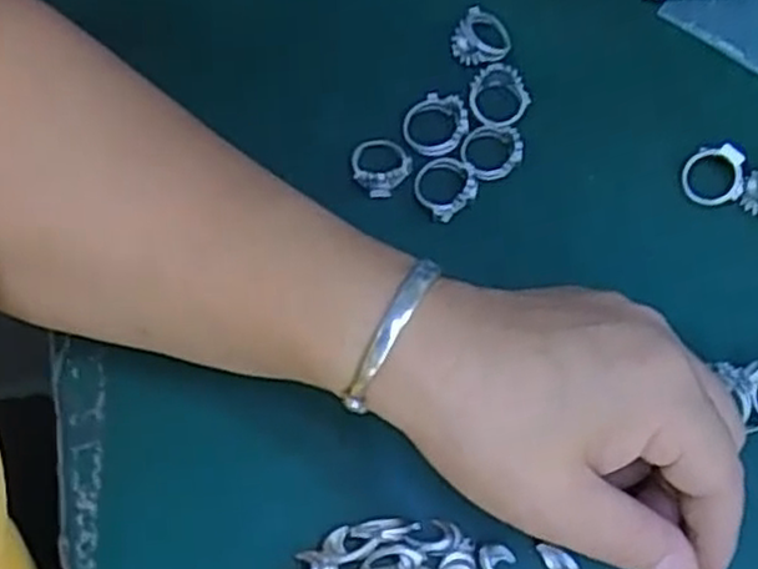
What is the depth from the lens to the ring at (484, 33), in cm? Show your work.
Edges: (477, 6), (477, 68)
Real size across the view ~ 2.4 cm
Apparent size = 68 - 6 = 62 px
Focal length ~ 880 px
Depth = focal length * real size / apparent size = 880 * 2.4 / 62 = 34.1 cm
